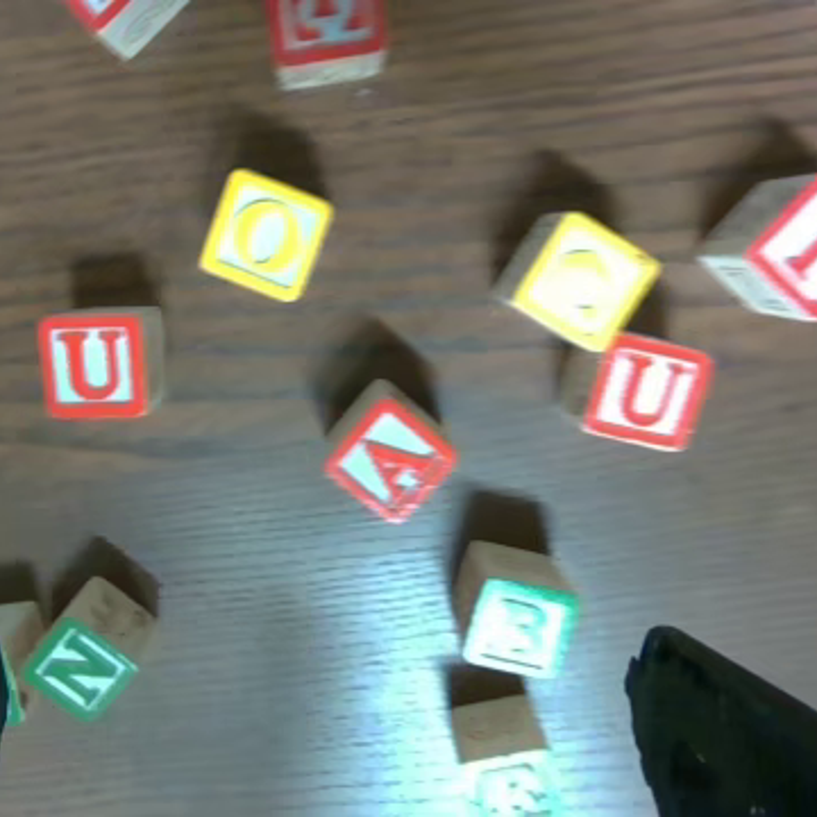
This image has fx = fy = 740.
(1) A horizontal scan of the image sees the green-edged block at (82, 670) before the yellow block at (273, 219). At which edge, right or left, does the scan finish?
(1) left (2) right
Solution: 2
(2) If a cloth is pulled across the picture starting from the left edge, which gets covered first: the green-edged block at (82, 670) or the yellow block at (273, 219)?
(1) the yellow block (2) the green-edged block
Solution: 2
